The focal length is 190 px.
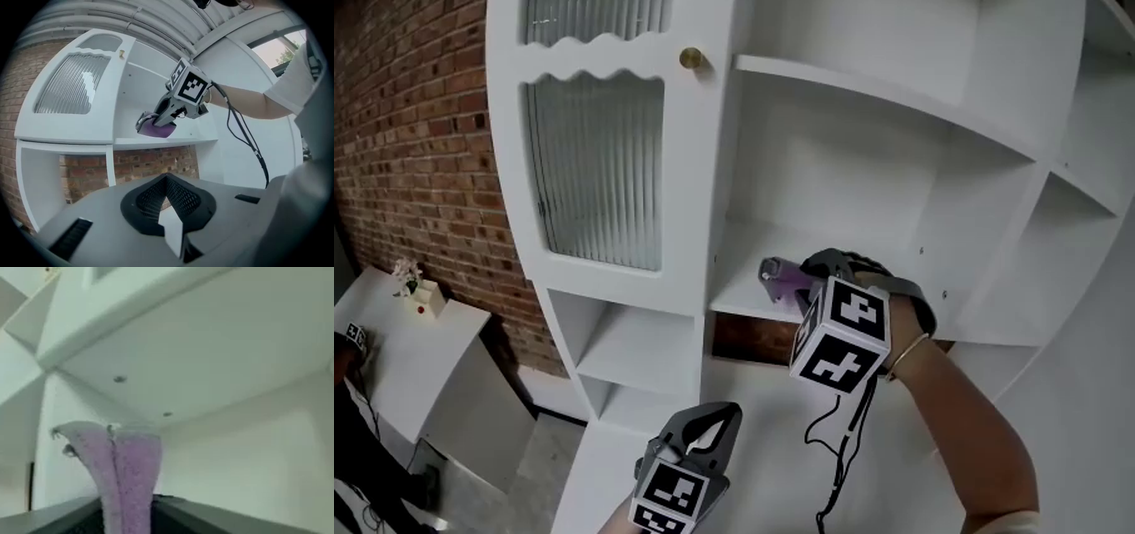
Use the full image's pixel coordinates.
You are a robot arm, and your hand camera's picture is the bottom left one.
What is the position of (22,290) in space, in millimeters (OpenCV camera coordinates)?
(-744, -603, 767)

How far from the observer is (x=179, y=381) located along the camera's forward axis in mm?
229

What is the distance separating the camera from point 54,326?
0.16 meters

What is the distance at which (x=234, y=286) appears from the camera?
0.13m

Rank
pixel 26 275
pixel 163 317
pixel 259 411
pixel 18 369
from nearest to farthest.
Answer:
1. pixel 163 317
2. pixel 259 411
3. pixel 18 369
4. pixel 26 275

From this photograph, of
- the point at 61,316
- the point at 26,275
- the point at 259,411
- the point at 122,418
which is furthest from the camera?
the point at 26,275

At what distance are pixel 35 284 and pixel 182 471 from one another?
1.26 m

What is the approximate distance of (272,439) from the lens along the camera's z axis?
0.29m

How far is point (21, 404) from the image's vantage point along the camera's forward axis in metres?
0.20

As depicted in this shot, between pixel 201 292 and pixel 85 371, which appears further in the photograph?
pixel 85 371

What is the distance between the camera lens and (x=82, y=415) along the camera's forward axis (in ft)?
0.55

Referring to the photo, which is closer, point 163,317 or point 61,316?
point 163,317

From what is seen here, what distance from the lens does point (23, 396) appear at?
0.605 feet

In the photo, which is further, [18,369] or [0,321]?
[0,321]

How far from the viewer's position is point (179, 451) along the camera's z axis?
1.107 ft

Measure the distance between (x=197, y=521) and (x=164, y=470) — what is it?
0.889ft

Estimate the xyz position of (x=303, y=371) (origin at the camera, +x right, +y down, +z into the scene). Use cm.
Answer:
(21.2, -4.4, 27.8)

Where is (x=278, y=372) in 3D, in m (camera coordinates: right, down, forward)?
(0.158, -0.038, 0.264)

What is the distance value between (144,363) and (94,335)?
59 millimetres

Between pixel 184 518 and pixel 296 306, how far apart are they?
0.640 ft

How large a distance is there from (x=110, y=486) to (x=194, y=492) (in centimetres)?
25.2

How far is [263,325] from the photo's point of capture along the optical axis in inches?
6.87

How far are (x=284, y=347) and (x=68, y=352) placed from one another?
231mm
